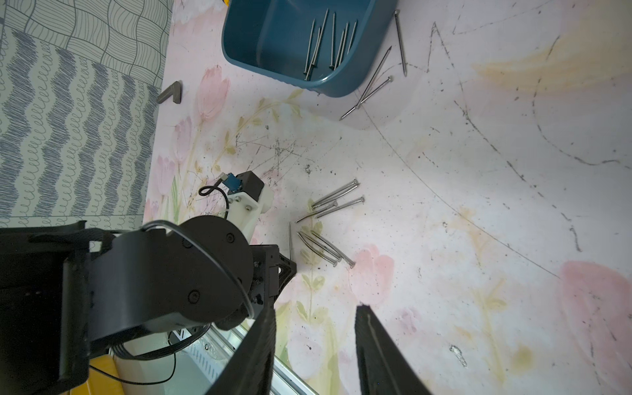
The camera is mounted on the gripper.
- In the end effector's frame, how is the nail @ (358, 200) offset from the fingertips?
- right: 55 millimeters, down: 42 millimeters, forward: 178 millimeters
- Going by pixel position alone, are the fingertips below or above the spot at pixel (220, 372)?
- above
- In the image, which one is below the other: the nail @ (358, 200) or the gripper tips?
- the gripper tips
